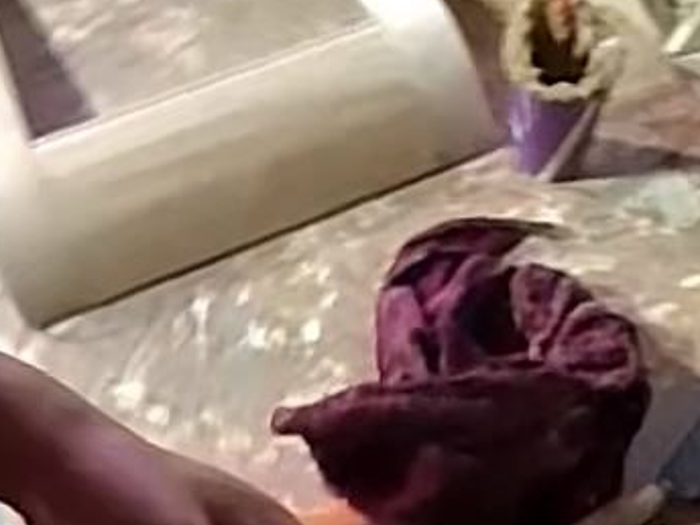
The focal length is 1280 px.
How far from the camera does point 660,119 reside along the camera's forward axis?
984 mm

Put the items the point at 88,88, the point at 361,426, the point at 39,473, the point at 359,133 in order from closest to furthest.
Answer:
the point at 39,473, the point at 361,426, the point at 359,133, the point at 88,88

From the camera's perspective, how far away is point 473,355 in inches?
33.18

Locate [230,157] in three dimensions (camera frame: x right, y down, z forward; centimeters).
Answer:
(-8.3, -7.4, 90.5)

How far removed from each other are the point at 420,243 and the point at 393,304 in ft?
0.258

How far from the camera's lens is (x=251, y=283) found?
0.926m

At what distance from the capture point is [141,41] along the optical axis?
102.1cm

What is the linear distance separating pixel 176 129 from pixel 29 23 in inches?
7.35

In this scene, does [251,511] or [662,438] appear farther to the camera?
[662,438]

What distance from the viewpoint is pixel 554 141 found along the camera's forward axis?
949 millimetres

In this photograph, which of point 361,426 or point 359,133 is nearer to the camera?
point 361,426

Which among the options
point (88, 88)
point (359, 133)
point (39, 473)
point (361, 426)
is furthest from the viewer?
point (88, 88)

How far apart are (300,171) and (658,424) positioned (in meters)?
0.301

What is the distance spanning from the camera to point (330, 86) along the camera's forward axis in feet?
3.045

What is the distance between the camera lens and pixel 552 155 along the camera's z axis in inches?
37.60

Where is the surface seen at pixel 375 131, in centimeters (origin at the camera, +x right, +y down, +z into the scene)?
(1.8, -9.2, 90.1)

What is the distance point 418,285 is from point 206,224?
0.151 m

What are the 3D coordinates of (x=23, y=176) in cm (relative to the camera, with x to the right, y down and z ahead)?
(-22.4, -6.0, 90.2)

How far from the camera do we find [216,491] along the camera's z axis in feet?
1.696

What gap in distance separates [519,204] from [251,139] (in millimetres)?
206

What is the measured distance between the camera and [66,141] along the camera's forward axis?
0.911m

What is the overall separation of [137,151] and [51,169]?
59 mm

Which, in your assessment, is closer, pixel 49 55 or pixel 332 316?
pixel 332 316
